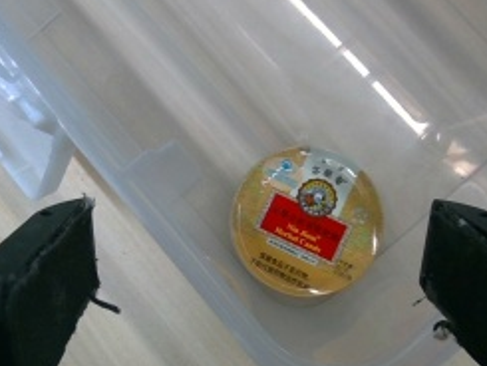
Looking at the picture, what's the actual width of the round gold candy tin at 305,211? No need to be exact.
Answer: about 7 cm
which one is more distant the box at 189,64 or the round gold candy tin at 305,211
Answer: the box
